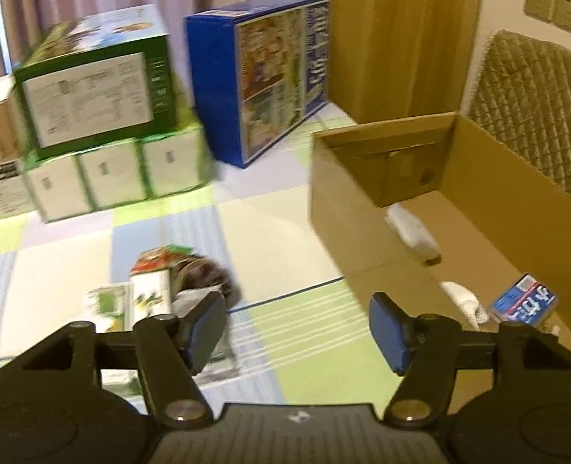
What depth does the camera see the surface at (329,329) at, in centimetres?
37.9 centimeters
Kindly provide the distance between the surface at (24,316) and the surface at (339,229). [centimetres]
37.4 centimeters
Give me the range from the camera to the surface at (114,109). [centimetres]
42.7 centimeters
